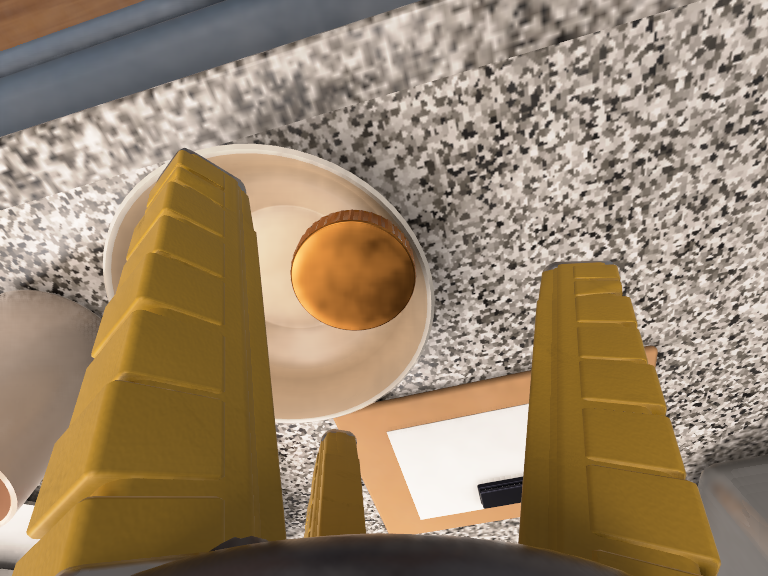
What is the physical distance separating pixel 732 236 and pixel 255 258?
0.300 metres

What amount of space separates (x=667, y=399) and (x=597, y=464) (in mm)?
329

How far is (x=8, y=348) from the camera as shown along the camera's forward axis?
20.2 centimetres

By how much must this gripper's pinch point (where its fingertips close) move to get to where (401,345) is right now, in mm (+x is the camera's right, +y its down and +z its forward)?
(14, 24, 89)

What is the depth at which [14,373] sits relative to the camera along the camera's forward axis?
19.7cm

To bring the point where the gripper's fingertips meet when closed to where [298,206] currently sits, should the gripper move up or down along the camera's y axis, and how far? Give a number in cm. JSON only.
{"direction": "up", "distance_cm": 5.9}

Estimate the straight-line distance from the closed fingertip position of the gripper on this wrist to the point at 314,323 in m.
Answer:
0.131

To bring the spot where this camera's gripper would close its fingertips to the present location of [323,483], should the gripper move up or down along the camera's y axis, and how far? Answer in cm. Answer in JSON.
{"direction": "down", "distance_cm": 5.4}

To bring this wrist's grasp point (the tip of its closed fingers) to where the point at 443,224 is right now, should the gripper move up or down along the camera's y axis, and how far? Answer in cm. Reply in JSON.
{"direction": "up", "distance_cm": 5.1}

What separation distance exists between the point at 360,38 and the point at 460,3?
0.050m

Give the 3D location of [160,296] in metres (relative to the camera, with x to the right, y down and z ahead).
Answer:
(-0.035, 0.001, 0.057)

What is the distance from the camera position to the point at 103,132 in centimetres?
20.0

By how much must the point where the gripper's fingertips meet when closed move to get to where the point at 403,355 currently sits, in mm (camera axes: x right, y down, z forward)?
(15, 29, 85)

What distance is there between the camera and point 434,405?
29.8 centimetres

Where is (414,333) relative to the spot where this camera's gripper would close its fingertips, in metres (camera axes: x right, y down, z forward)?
(0.021, 0.015, 0.078)

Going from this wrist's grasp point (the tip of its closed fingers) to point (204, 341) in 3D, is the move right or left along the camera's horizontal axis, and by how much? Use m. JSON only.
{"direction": "left", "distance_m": 0.026}

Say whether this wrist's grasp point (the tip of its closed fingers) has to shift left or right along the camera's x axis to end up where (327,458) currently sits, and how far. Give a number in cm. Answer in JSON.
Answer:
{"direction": "left", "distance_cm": 1.8}

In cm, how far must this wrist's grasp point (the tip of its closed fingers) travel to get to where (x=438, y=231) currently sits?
11.4

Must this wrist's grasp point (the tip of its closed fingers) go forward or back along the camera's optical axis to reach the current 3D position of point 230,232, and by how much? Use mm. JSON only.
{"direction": "back", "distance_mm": 50}

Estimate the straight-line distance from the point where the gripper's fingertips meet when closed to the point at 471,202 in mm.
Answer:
123
